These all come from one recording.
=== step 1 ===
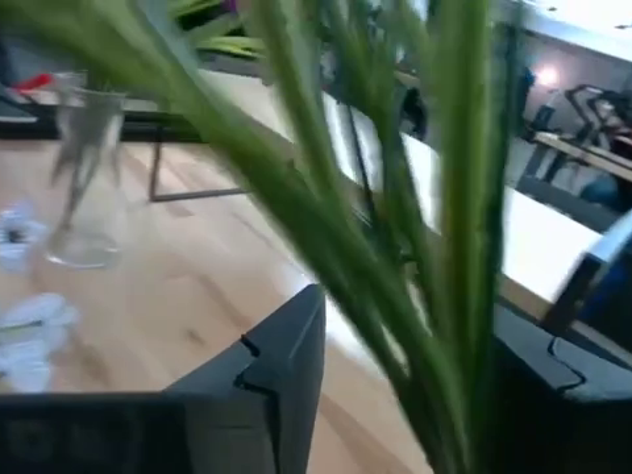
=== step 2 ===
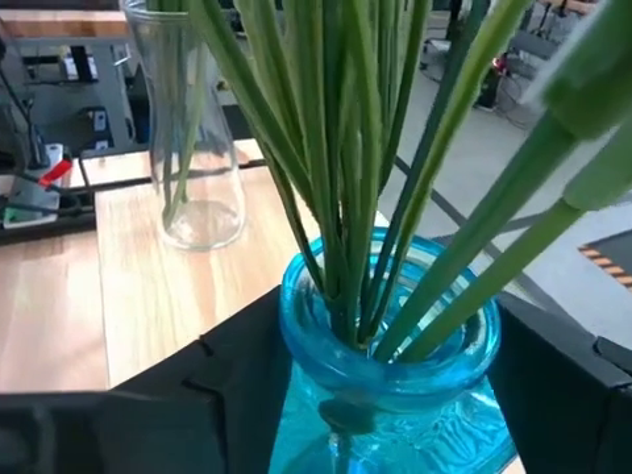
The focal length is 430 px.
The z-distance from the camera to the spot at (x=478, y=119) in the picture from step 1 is 6.5 cm.
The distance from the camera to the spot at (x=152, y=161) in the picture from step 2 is 27.9 cm.
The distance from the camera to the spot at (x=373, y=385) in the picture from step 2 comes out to 7.8 cm.
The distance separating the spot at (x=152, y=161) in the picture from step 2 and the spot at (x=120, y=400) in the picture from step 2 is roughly 26.0 cm.
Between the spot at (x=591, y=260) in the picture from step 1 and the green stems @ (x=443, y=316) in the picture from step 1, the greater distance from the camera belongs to the spot at (x=591, y=260) in the picture from step 1.
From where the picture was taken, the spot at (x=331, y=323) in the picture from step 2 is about 9.1 cm away.
